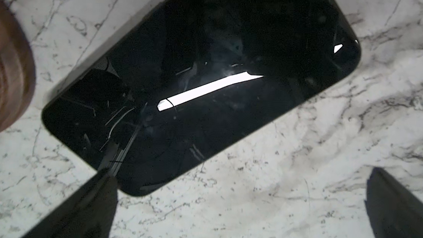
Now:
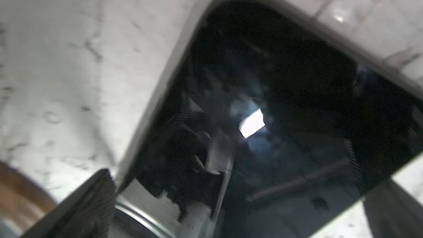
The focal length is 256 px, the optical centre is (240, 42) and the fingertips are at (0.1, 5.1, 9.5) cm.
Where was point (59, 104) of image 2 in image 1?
out of view
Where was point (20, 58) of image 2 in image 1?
out of view
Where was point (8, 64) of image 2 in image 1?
out of view
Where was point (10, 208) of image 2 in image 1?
out of view
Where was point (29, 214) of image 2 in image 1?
[9, 58]
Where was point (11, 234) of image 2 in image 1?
out of view
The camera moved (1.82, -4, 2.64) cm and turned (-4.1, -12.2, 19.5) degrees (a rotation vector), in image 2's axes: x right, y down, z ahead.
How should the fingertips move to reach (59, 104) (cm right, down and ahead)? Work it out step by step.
Match in image 1: out of view, so can't triangulate
Depth ≈ 8.7 cm
Right of the camera = (x - centre x) × depth / focal length = (59 - 240) × 8.7 / 256 = -6.2 cm
Down from the camera = (y - centre y) × depth / focal length = (104 - 42) × 8.7 / 256 = 2.1 cm
From the fingertips = (right, down, depth) - fingertips = (-6.2, 2.1, 8.7) - (0.1, 5.1, 9.5) = (-6.3, -3.0, -0.8) cm
Between the fingers? no
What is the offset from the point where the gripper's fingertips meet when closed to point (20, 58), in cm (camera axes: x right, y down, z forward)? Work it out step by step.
Match in image 1: out of view, so can't triangulate
Depth ≈ 8.0 cm
Right of the camera = (x - centre x) × depth / focal length = (20 - 240) × 8.0 / 256 = -6.9 cm
Down from the camera = (y - centre y) × depth / focal length = (58 - 42) × 8.0 / 256 = 0.5 cm
From the fingertips = (right, down, depth) - fingertips = (-6.9, 0.5, 8.0) - (0.1, 5.1, 9.5) = (-7.0, -4.6, -1.5) cm
Between the fingers? no
